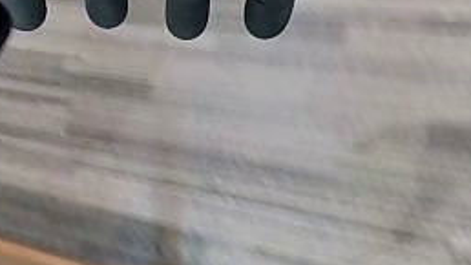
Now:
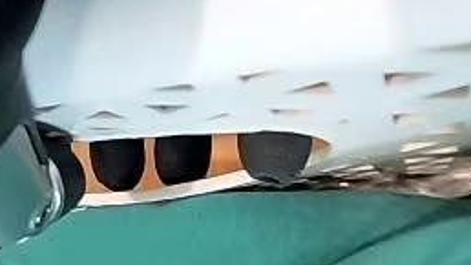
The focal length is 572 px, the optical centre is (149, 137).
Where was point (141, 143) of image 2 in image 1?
out of view
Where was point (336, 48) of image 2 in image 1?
out of view
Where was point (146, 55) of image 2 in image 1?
out of view
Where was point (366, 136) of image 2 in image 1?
out of view
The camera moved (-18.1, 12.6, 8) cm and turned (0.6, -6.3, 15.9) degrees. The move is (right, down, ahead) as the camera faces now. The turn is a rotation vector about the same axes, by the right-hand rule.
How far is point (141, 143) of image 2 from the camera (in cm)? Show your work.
In image 1: out of view, so can't triangulate
Depth by eye ~ 12.4 cm
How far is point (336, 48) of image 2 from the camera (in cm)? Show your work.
In image 1: out of view, so can't triangulate
Depth by eye ~ 6.8 cm
